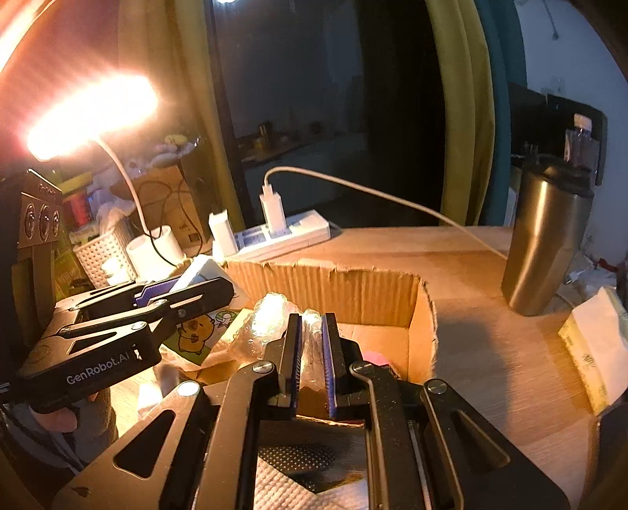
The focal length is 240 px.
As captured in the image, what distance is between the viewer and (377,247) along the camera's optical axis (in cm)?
35.1

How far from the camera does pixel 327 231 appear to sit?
0.38 metres

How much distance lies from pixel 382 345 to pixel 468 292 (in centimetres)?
13.2

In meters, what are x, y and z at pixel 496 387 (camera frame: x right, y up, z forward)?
(0.164, -0.116, 0.143)

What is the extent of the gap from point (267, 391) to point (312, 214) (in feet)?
1.20

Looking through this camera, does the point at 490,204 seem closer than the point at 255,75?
No

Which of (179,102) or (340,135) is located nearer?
(179,102)

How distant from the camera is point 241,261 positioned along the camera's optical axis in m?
0.24

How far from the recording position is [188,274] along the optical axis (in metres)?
0.14

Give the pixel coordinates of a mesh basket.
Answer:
(105, 251)

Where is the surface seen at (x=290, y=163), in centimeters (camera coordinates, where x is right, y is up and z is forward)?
(-5.8, 26.6, 65.1)

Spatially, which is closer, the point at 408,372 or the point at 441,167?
the point at 408,372

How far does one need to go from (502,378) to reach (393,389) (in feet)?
0.60

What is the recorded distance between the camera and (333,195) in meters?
0.72

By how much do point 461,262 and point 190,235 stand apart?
1.519ft

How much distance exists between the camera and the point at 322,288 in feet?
0.74

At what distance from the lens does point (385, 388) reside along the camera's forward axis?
0.224 ft

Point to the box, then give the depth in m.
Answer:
(424, 314), 0.165 m

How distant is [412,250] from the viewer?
0.33 m
